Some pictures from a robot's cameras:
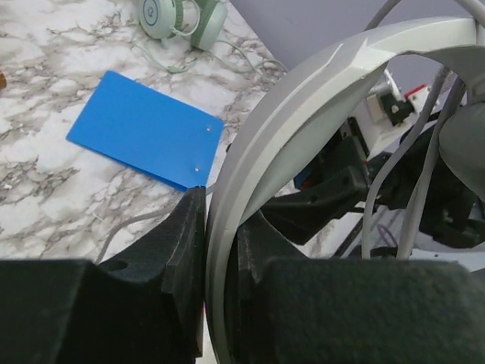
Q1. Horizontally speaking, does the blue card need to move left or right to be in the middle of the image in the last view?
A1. right

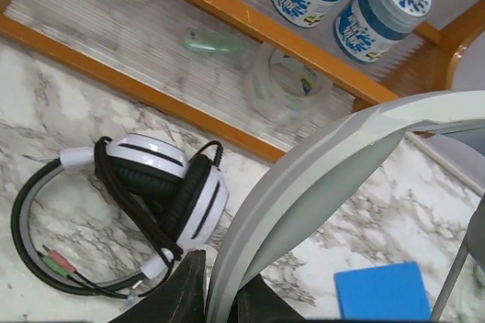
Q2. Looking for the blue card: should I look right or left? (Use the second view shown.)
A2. right

